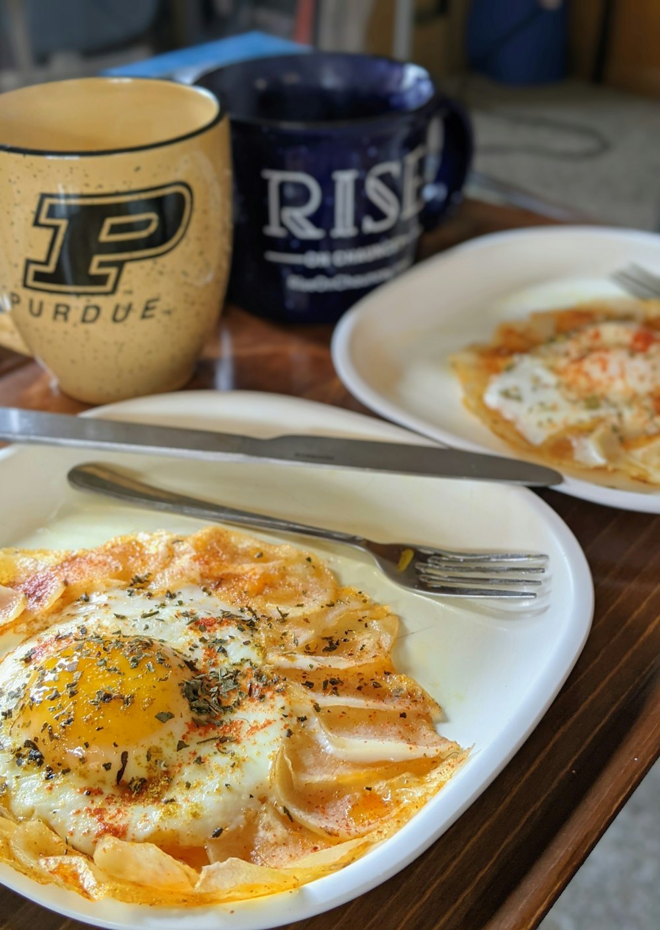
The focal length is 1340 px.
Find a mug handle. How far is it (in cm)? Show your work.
Location: (445, 161)
Opposite edges: (434, 228), (455, 101)
Apparent span = √((455 - 434)² + (228 - 101)²) = 129 px
Real span ≈ 6.0 cm
Distance from the camera = focal length × real span / apparent span = 1340 × 6.0 / 129 = 62.3 cm
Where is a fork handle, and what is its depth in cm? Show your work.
Location: (188, 505)
Opposite edges: (70, 474), (361, 544)
Apparent span = √((361 - 70)² + (544 - 474)²) = 299 px
Real span ≈ 10.5 cm
Distance from the camera = focal length × real span / apparent span = 1340 × 10.5 / 299 = 47.1 cm
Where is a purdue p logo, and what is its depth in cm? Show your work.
Location: (105, 235)
Opposite edges: (25, 268), (191, 200)
Apparent span = √((191 - 25)² + (268 - 200)²) = 179 px
Real span ≈ 6.3 cm
Distance from the camera = focal length × real span / apparent span = 1340 × 6.3 / 179 = 47.2 cm
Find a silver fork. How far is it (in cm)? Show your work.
Location: (389, 556)
Opposite edges: (68, 474), (537, 590)
Apparent span = √((537 - 68)² + (590 - 474)²) = 483 px
Real span ≈ 15.8 cm
Distance from the camera = focal length × real span / apparent span = 1340 × 15.8 / 483 = 43.8 cm
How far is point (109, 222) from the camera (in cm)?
46.7
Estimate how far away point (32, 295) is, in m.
0.48
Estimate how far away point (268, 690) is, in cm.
40.0
